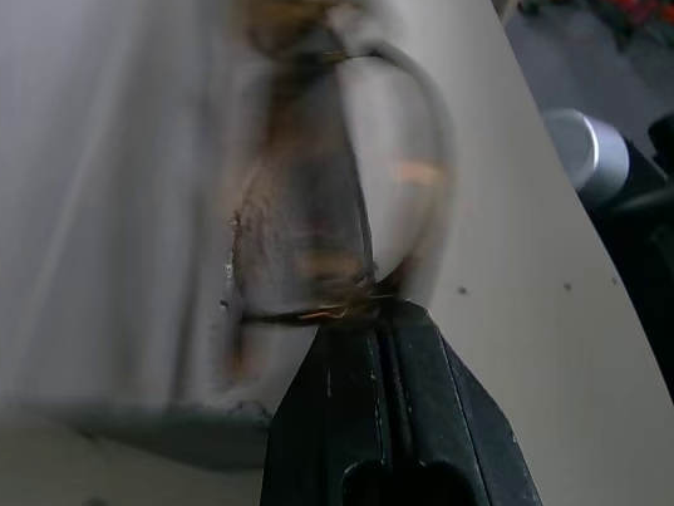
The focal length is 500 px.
- depth offset point column 82, row 128 relative to point column 70, row 440: 4 centimetres.
- 3D distance between point column 82, row 128 and point column 114, row 484: 9 centimetres.
- point column 114, row 484 range from camera: 9 centimetres.
- shallower of point column 605, row 126 and point column 65, row 227: Point column 65, row 227.
- distance between point column 70, row 440 and point column 182, row 458: 2 centimetres.
- point column 330, row 345 depth estimate: 7 centimetres.
- camera depth of point column 182, row 458: 9 centimetres.
- Euclidean point column 330, row 345–point column 65, row 227: 8 centimetres.
